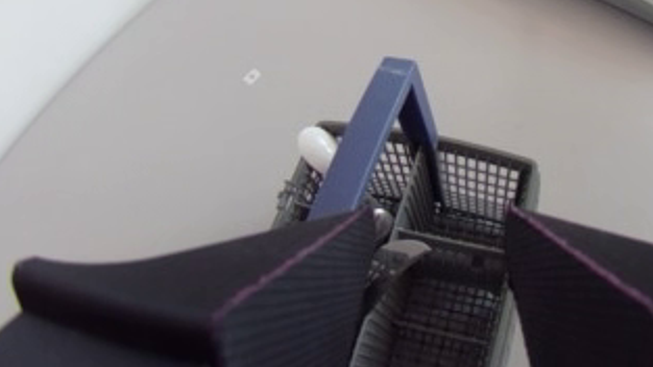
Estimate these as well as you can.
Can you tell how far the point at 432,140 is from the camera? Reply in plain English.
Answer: It's roughly 281 mm from the lens.
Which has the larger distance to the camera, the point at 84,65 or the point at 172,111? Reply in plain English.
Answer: Looks like the point at 84,65.
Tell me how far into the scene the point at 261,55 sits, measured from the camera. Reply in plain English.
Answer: The depth is 533 mm.
